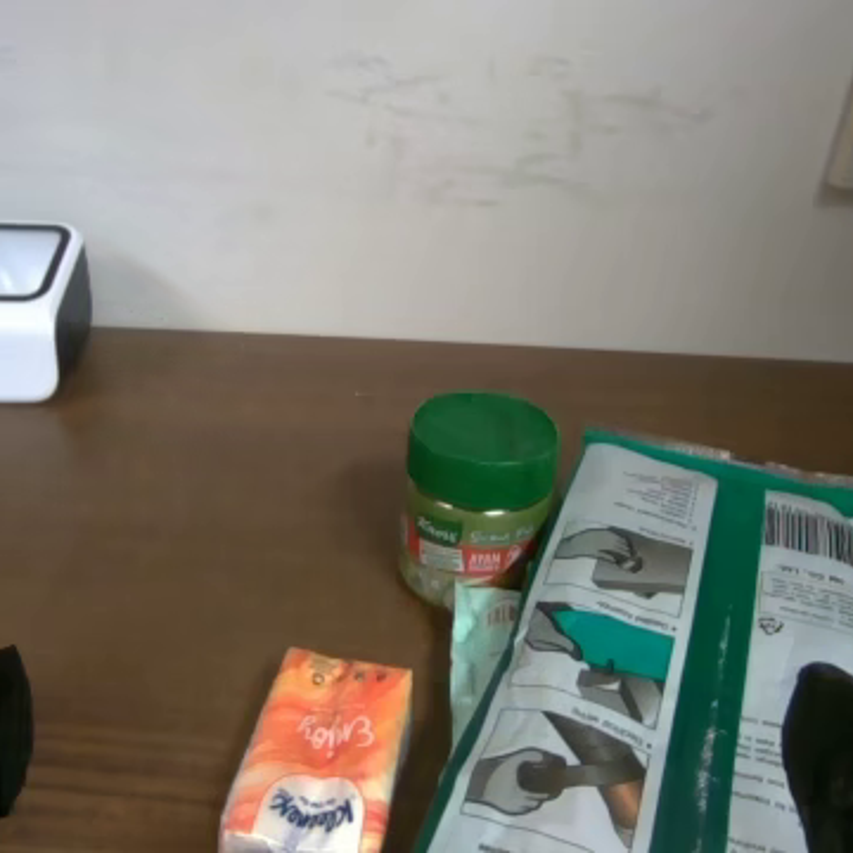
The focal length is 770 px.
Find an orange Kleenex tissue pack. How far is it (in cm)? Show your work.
Position in the image: (309, 802)
Edges: (250, 748), (395, 776)
Apparent size = √((395 - 250)² + (776 - 748)²) = 148 px
Physical size ≈ 4.8 cm
Distance from the camera = focal length × physical size / apparent size = 770 × 4.8 / 148 = 25.0 cm
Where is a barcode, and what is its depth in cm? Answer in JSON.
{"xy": [804, 531], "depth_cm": 31.7}
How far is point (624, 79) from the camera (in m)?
0.53
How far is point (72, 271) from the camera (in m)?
0.53
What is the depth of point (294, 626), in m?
0.34
